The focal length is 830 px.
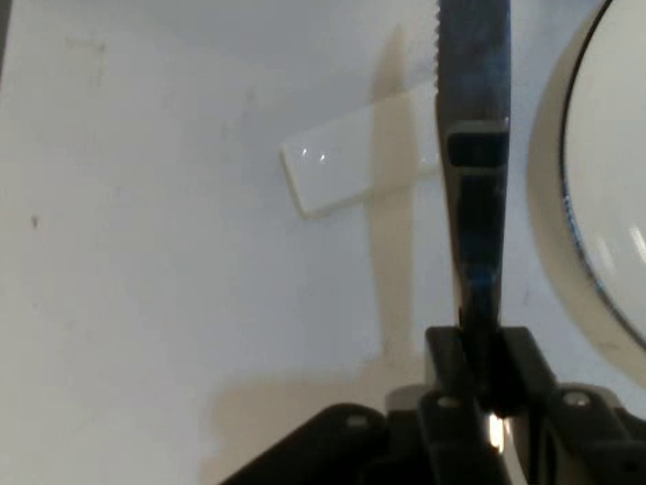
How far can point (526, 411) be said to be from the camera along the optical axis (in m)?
0.15

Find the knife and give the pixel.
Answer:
[472,67]

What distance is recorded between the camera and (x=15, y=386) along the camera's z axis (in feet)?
1.16

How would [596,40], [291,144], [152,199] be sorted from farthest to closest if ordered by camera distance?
[152,199], [291,144], [596,40]

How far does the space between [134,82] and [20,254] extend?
0.288 ft

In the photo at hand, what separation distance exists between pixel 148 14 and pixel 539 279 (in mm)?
190

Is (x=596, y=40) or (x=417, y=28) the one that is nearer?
(x=596, y=40)

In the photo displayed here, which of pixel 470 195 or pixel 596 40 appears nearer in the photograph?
pixel 470 195

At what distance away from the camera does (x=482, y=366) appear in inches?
6.96

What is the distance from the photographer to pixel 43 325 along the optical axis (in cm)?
35.3

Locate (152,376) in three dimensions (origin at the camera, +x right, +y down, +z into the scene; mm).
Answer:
(-69, 54, 341)

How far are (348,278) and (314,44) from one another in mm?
94

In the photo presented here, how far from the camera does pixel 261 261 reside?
1.092 ft

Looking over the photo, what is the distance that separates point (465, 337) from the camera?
17.8cm

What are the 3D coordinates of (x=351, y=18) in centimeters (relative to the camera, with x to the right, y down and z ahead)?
(1.1, -8.8, 32.7)

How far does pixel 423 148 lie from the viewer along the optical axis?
307mm

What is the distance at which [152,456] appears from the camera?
340 mm

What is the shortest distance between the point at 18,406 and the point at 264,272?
12.0 centimetres
